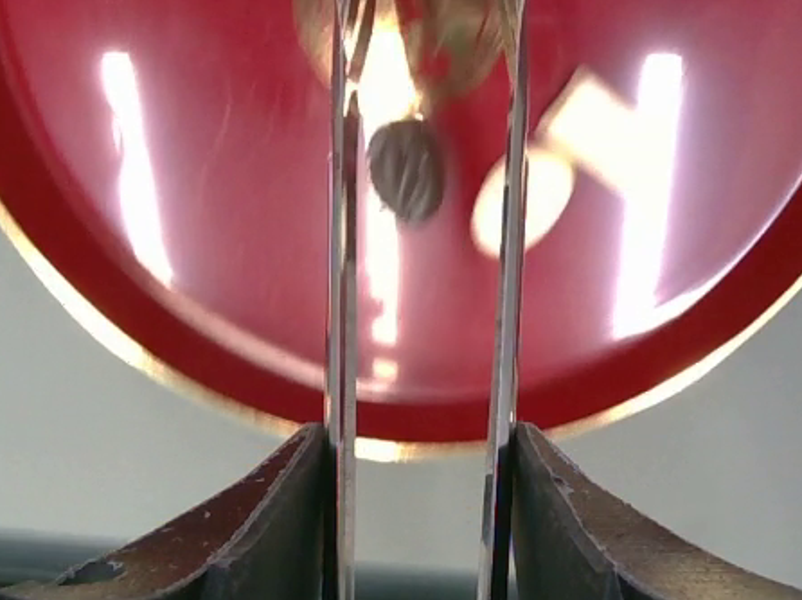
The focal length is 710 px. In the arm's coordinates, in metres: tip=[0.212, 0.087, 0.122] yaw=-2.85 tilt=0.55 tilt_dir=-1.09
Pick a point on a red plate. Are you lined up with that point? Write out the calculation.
Red plate: at (123, 51)
Going straight down, the gripper lands at: (458, 295)
Offset right in the image ≈ -0.115 m
Offset up in the image ≈ 0.080 m
Image right, in the arm's axes = (cos(yaw), sin(yaw)) = (cos(-2.85), sin(-2.85)) = (-0.958, -0.287)
Image up, in the arm's axes = (-sin(yaw), cos(yaw)) = (0.287, -0.958)
Move = offset right · image right + offset up · image up = -0.115 · (-0.958, -0.287) + 0.080 · (0.287, -0.958) = (0.133, -0.044) m
Goal = tip + move = (0.212, 0.087) + (0.133, -0.044) = (0.345, 0.043) m
Distance to move = √(0.133² + (-0.044)²) = 0.140 m
Lined up (within 0.02 m)? 0.140 ≥ 0.02, so no
